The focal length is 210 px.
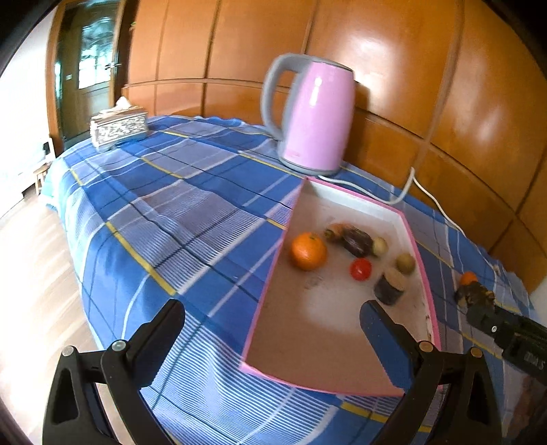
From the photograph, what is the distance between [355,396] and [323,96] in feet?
1.379

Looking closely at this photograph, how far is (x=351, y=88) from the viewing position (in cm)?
30.0

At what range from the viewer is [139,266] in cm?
18.5

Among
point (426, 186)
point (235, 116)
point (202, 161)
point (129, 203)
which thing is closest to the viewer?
point (129, 203)

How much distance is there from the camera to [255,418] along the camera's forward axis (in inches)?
4.69

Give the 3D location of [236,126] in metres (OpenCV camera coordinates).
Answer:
(-0.114, -0.356, 0.597)

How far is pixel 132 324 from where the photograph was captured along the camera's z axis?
159mm

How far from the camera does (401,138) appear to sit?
1.341ft

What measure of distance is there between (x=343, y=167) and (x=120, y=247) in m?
0.469

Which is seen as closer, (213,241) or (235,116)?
(213,241)

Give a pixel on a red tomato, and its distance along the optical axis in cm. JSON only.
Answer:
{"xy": [360, 268], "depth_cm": 20.8}

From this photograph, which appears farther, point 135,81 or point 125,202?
point 135,81

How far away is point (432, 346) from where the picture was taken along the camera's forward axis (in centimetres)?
5.7

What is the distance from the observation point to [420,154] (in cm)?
40.2

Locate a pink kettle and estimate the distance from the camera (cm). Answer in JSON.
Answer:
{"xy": [314, 113], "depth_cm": 32.5}

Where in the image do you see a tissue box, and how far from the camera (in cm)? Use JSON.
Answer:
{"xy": [118, 126], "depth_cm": 38.0}

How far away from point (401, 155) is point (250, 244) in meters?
0.460

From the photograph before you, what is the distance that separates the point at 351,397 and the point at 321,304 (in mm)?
94

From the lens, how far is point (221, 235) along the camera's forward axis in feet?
0.780

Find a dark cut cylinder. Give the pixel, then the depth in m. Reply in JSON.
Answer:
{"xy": [389, 289], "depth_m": 0.188}

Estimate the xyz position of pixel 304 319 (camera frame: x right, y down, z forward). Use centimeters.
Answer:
(2.9, 7.2, 17.5)

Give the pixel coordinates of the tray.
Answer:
[270, 294]
